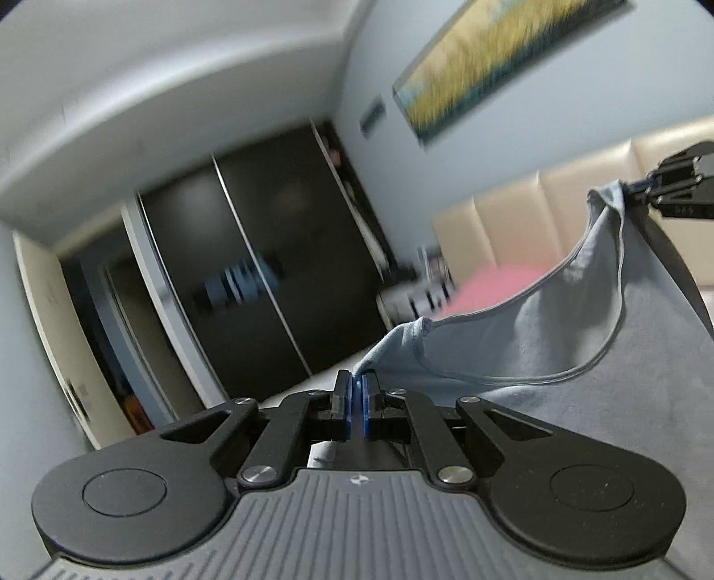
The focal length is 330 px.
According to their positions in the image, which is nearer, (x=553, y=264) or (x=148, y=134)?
(x=553, y=264)

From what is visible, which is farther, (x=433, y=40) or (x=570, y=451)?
(x=433, y=40)

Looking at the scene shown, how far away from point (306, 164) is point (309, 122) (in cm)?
43.9

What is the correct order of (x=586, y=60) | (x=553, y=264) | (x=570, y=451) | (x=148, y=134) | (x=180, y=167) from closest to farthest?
(x=570, y=451) < (x=586, y=60) < (x=553, y=264) < (x=148, y=134) < (x=180, y=167)

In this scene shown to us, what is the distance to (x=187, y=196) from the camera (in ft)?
7.519

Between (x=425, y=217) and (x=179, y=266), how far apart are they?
6.077ft

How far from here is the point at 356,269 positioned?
2.707 metres

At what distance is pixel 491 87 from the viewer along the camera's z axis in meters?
1.201

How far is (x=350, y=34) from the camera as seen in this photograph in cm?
175.6

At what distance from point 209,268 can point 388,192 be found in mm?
1488

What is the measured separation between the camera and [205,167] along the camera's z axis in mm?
2326

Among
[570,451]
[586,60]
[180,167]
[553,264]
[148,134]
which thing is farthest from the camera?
[180,167]

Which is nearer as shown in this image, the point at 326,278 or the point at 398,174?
the point at 398,174

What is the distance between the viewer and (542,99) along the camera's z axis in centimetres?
101.6

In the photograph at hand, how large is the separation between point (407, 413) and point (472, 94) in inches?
66.07

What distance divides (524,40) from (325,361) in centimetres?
246.7

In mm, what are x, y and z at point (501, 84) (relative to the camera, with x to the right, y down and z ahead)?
(621, -948, 1144)

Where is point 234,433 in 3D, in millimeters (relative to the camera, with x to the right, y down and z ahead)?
(-31, 33, 75)

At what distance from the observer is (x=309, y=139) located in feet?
8.559

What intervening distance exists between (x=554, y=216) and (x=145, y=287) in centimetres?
376.7

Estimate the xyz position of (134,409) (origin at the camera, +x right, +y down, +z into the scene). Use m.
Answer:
(-2.574, 1.255, 3.033)

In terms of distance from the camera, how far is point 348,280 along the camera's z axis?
8.795 feet

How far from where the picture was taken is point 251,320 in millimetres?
2459
